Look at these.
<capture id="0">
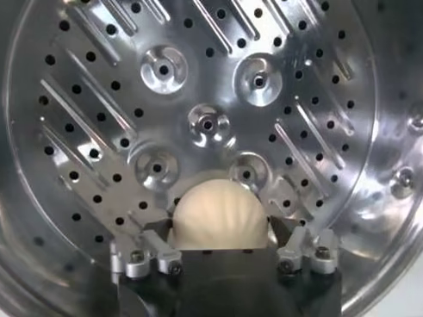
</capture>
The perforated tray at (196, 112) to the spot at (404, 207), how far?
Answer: About 0.161 metres.
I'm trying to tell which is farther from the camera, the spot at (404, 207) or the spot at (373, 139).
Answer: Farther: the spot at (373, 139)
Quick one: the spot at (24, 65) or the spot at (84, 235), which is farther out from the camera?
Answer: The more distant is the spot at (84, 235).
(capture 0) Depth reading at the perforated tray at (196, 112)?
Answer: About 0.217 metres from the camera.
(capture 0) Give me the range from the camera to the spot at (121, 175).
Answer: Close to 0.219 metres.
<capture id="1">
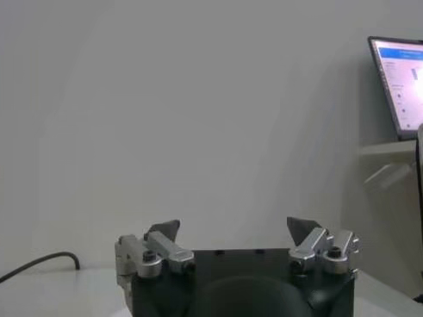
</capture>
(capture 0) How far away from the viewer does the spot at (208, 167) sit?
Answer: Close to 0.227 metres.
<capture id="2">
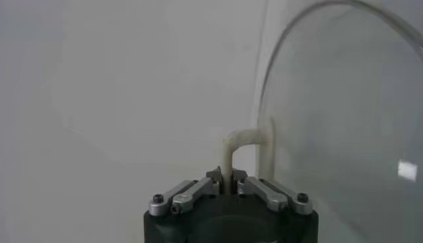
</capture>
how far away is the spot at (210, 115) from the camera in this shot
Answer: Its depth is about 0.492 metres.
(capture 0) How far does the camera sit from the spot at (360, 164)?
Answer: Roughly 0.245 metres.
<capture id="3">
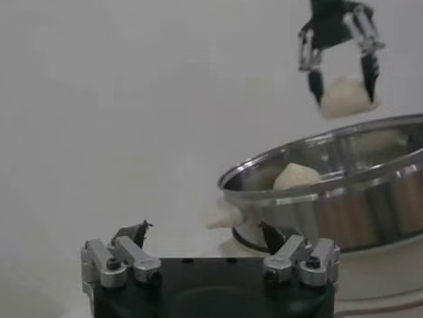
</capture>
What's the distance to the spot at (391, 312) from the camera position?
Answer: The spot at (391, 312) sits about 0.294 metres away.
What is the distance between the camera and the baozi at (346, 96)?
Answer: It's roughly 0.401 metres from the lens.
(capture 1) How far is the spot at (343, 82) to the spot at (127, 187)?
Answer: Approximately 0.517 metres.
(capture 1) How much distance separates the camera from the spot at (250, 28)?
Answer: Approximately 0.601 metres.
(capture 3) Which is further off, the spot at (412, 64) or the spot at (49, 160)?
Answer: The spot at (412, 64) lies farther out.
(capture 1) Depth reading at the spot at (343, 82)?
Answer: Approximately 0.625 metres.
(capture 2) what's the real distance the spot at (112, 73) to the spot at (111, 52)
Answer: It's about 0.041 metres.
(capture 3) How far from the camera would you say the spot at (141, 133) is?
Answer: 0.666 metres.
